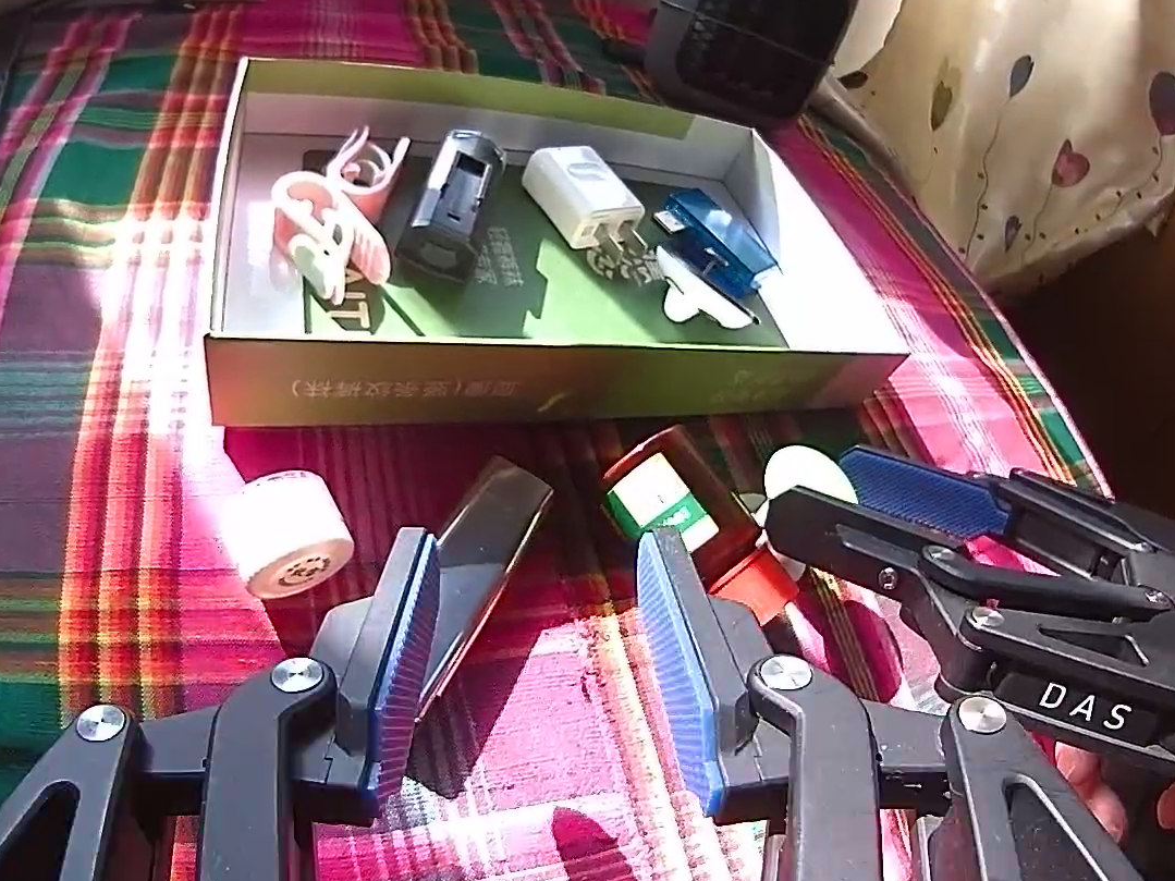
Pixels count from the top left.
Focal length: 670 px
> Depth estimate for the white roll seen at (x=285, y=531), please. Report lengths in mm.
roughly 128 mm
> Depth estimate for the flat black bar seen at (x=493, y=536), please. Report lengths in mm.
roughly 161 mm
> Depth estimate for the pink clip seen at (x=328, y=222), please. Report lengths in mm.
roughly 203 mm
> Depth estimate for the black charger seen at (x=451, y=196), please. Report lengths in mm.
roughly 220 mm
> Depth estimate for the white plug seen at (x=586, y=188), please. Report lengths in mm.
roughly 248 mm
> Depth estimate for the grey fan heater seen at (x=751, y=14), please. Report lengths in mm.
roughly 341 mm
